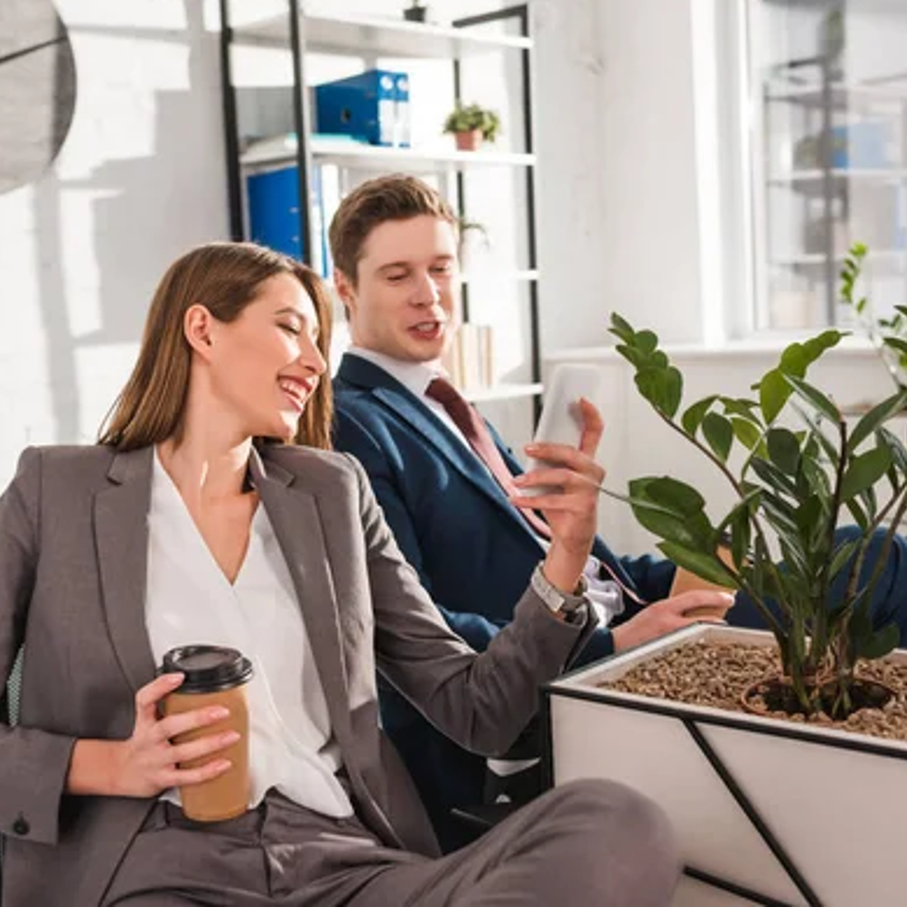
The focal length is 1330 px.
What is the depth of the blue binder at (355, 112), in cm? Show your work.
Opposite edges: (314, 107), (409, 107)
Real span ≈ 25.3 cm
Span in pixels = 409 - 314 = 95 px
Distance = focal length · real span / span in pixels = 1330 · 25.3 / 95 = 354.2 cm
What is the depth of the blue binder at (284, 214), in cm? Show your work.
Opposite edges: (317, 166), (317, 273)
Real span ≈ 27.3 cm
Span in pixels = 273 - 166 = 107 px
Distance = focal length · real span / span in pixels = 1330 · 27.3 / 107 = 339.3 cm
